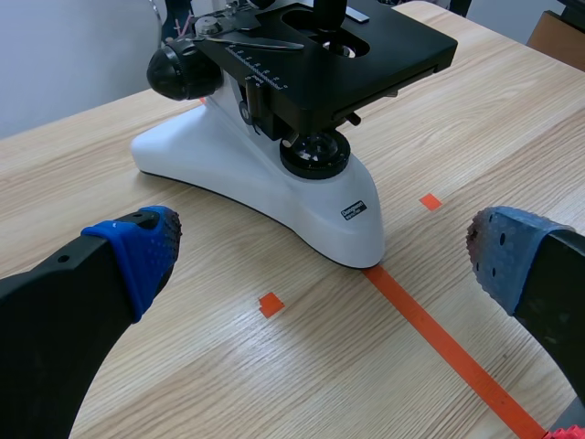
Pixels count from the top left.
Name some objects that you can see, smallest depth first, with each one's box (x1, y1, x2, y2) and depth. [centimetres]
1. white and black microscope: [132, 0, 457, 269]; 21.9 cm
2. orange tape strip: [363, 265, 547, 439]; 28.7 cm
3. orange tape square: [260, 293, 284, 318]; 32.5 cm
4. orange tape square: [420, 193, 442, 211]; 40.5 cm
5. brown cardboard box: [527, 11, 585, 71]; 93.2 cm

